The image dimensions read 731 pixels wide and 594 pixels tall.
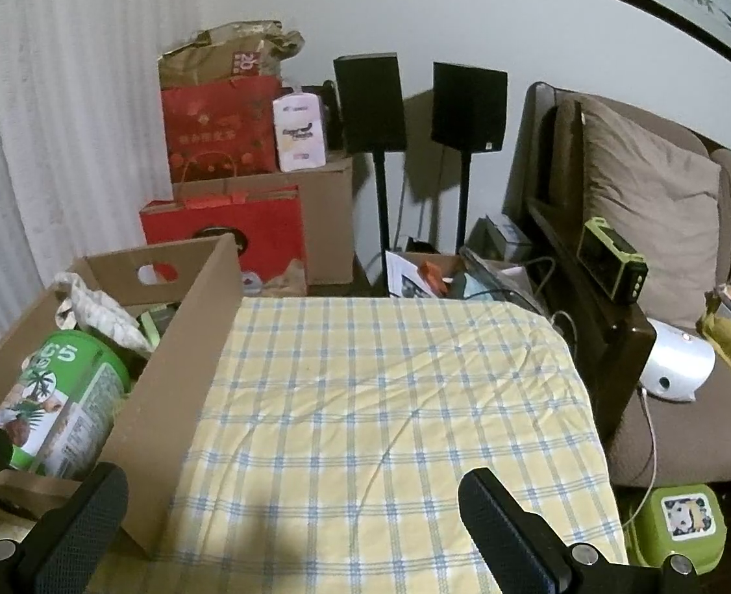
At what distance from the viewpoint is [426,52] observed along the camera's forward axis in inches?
37.62

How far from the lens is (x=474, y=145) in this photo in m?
0.922

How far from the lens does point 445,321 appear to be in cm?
47.6

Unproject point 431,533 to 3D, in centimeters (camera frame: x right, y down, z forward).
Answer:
(5.4, 16.4, 24.6)

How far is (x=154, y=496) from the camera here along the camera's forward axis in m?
0.224

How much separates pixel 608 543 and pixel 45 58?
809mm

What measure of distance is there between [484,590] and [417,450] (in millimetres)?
132

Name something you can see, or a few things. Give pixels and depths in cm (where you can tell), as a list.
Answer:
- green coconut tin (64, 400): 22.8 cm
- patterned cloth bag (103, 309): 28.9 cm
- yellow checked cloth (369, 413): 34.7 cm
- brown sofa (694, 322)
- open cardboard box (181, 374): 29.6 cm

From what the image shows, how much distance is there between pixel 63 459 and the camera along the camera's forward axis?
20.4cm

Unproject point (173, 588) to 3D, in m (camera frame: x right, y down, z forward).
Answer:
(-0.121, 0.192, 0.189)

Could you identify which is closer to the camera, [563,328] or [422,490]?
[422,490]

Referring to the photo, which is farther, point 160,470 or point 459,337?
point 459,337

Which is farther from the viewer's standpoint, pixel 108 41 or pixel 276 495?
pixel 108 41

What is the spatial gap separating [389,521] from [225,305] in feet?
0.955

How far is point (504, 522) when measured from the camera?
0.250 feet

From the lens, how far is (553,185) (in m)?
1.012

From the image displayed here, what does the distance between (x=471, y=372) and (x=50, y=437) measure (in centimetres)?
38.4

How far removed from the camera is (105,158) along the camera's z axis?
49.9 cm
